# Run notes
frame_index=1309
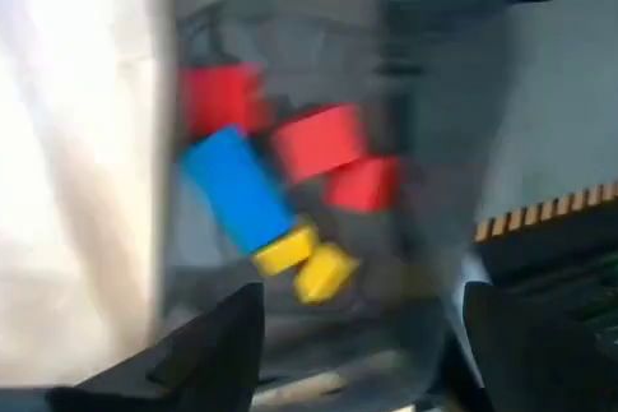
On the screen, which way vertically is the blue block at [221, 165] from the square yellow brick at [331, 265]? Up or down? Up.
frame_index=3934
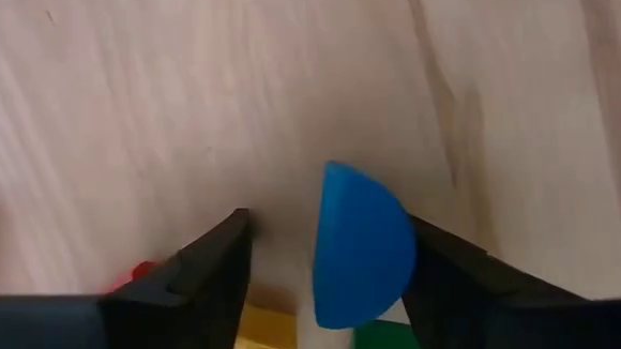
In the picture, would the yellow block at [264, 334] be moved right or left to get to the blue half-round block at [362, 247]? Right.
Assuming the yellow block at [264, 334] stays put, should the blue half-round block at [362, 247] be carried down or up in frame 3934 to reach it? Down.
